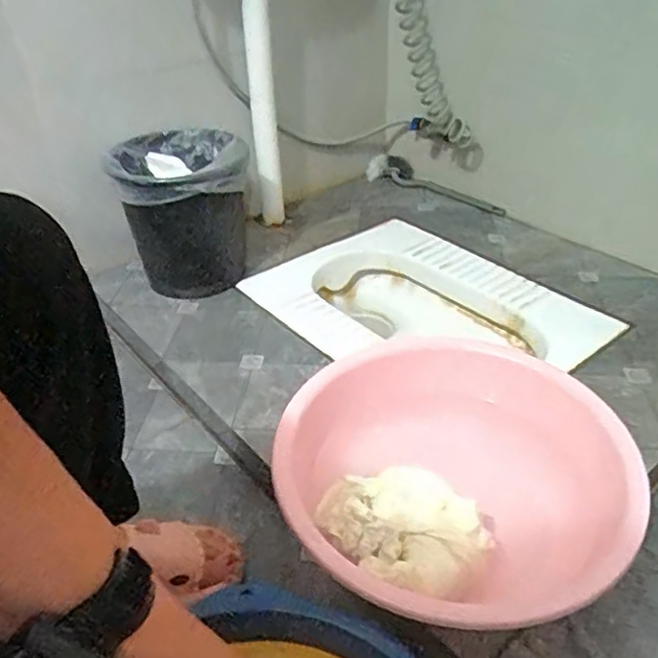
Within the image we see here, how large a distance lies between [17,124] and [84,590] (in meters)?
0.838

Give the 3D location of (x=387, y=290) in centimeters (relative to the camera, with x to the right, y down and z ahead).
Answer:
(11.8, -7.9, 123.3)

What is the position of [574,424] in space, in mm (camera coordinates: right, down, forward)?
(276, 108, 682)

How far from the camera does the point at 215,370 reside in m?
0.908

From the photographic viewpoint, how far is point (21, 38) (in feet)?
2.940

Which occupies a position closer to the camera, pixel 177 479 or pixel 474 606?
pixel 474 606

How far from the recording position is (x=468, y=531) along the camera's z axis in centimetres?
58.7

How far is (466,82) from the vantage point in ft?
3.980

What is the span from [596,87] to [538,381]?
18.29 inches

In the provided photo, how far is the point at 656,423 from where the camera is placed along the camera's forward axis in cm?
81.6

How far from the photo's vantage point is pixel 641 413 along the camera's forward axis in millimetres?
832

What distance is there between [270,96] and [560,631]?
1.053m

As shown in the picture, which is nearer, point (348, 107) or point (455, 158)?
point (455, 158)

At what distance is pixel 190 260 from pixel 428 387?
0.523 m

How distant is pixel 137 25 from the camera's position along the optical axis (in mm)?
1002

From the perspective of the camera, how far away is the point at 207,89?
112.7cm

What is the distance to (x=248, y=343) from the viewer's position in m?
0.935

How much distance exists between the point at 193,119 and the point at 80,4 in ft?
0.826

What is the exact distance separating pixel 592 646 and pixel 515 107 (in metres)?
0.902

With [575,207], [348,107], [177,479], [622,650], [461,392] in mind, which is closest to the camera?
[622,650]

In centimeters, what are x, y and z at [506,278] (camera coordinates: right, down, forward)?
(34.2, -9.7, 116.3)

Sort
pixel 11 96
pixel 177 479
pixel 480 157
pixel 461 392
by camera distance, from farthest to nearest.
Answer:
pixel 480 157 → pixel 11 96 → pixel 177 479 → pixel 461 392

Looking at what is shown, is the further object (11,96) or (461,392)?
(11,96)
